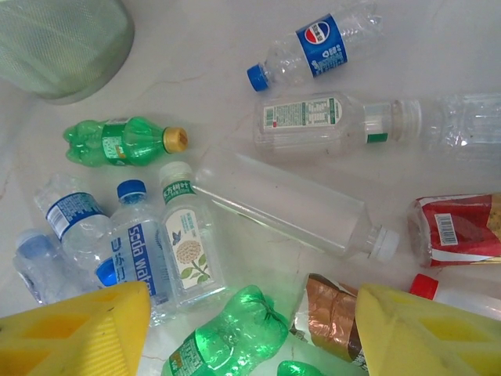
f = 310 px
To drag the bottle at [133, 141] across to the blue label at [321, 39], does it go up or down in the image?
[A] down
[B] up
[B]
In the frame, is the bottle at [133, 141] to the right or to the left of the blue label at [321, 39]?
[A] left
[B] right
[A]
